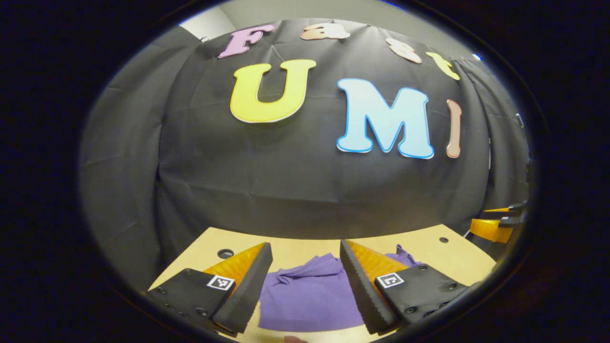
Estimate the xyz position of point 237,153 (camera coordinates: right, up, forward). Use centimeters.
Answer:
(-25.2, 9.0, 52.4)

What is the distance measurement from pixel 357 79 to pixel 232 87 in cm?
52.9

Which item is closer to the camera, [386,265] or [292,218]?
[386,265]

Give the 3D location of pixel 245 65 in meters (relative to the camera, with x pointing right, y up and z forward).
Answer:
(-0.291, 0.606, 0.516)

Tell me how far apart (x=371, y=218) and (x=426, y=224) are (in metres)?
0.343

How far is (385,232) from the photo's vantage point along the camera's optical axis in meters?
0.516

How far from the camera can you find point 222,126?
523 millimetres

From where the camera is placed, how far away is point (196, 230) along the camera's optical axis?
59.5 cm

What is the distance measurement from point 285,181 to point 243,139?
0.771ft

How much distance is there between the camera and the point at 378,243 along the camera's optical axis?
475mm

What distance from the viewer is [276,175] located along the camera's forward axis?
20.25 inches

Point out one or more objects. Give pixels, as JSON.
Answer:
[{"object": "purple garment", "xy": [310, 296]}]

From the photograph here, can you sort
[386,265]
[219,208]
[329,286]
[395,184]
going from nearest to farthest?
[386,265] < [329,286] < [395,184] < [219,208]

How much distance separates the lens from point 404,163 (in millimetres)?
457

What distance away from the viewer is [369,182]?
18.92 inches

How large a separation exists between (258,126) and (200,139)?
0.289 metres

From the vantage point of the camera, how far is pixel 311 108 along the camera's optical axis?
491mm
